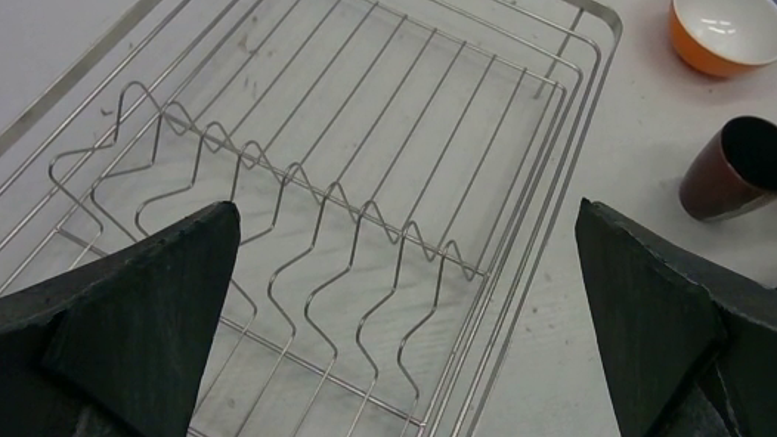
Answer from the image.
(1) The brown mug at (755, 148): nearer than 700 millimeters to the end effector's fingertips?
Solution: yes
